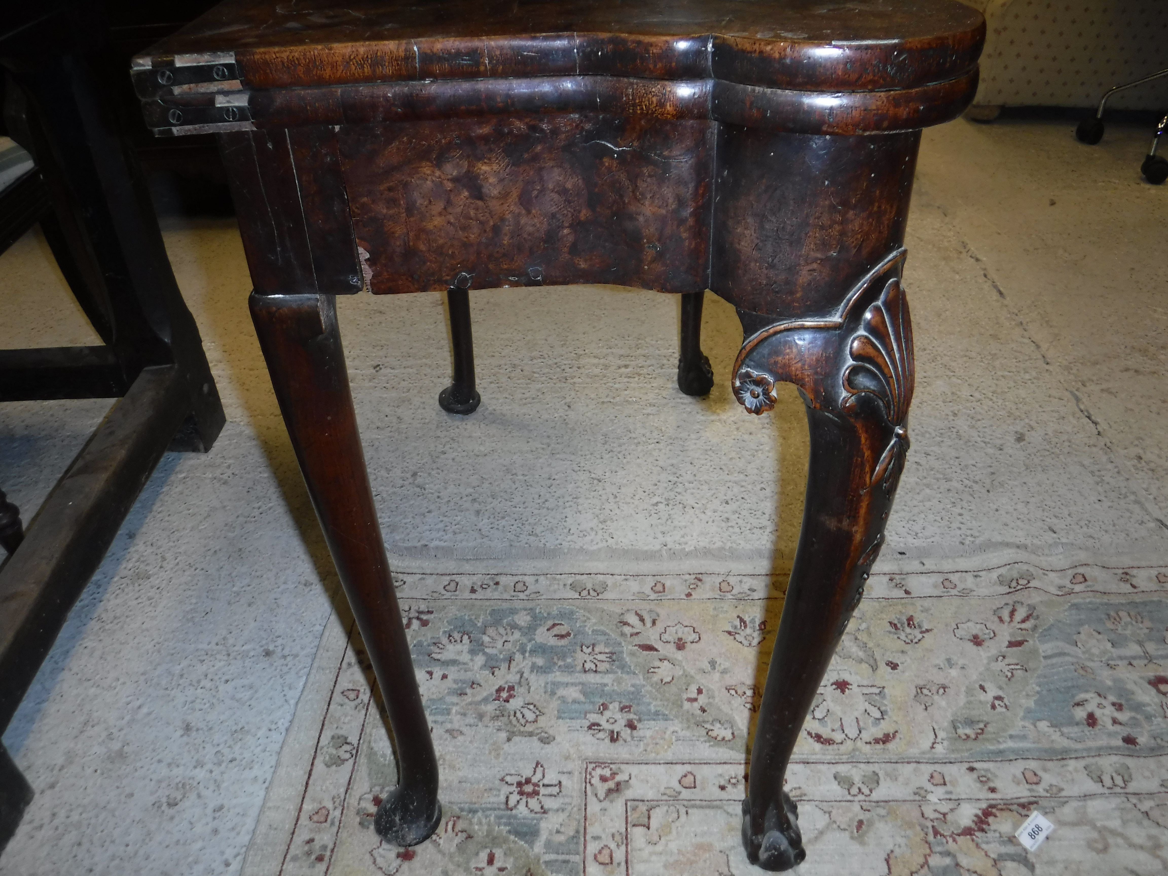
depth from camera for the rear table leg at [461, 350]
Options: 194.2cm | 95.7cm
194.2cm
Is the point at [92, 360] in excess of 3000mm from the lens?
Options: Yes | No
No
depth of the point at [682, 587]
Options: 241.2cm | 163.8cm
163.8cm
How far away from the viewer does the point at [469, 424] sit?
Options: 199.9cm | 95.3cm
199.9cm
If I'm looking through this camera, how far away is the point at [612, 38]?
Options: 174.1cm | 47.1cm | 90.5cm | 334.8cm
90.5cm
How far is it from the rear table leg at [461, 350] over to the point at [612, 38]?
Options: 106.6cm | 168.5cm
106.6cm
